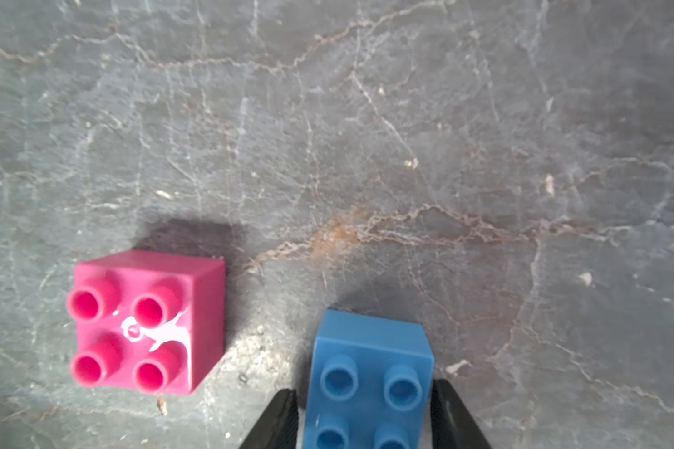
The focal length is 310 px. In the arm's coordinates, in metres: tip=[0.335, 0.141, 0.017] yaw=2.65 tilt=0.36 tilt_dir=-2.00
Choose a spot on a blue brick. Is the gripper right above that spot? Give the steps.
Blue brick: pixel (371, 370)
Spot straight below the gripper: (359, 413)
Error right in the picture ≈ 0.003 m
Error up in the picture ≈ 0.020 m
Picture right, in the arm's axes = (cos(yaw), sin(yaw)) = (cos(2.65), sin(2.65)) = (-0.882, 0.472)
Picture up, in the arm's axes = (-sin(yaw), cos(yaw)) = (-0.472, -0.882)
Move = error right × picture right + error up × picture up = 0.003 × (-0.882, 0.472) + 0.020 × (-0.472, -0.882) = (-0.012, -0.016) m
Goal = tip + move = (0.335, 0.141) + (-0.012, -0.016) = (0.323, 0.125) m
Distance to move = √((-0.012)² + (-0.016)²) = 0.02000 m
Lined up (within 0.02 m)? 0.02000 ≥ 0.02, so no
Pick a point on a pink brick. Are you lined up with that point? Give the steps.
Pink brick: pixel (145, 300)
Spot straight below the gripper: (359, 413)
Error right in the picture ≈ -0.055 m
Error up in the picture ≈ 0.037 m
Picture right, in the arm's axes = (cos(yaw), sin(yaw)) = (cos(2.65), sin(2.65)) = (-0.882, 0.472)
Picture up, in the arm's axes = (-sin(yaw), cos(yaw)) = (-0.472, -0.882)
Move = error right × picture right + error up × picture up = -0.055 × (-0.882, 0.472) + 0.037 × (-0.472, -0.882) = (0.031, -0.059) m
Goal = tip + move = (0.335, 0.141) + (0.031, -0.059) = (0.366, 0.082) m
Distance to move = √(0.031² + (-0.059)²) = 0.067 m
Lined up (within 0.02 m)? 0.067 ≥ 0.02, so no
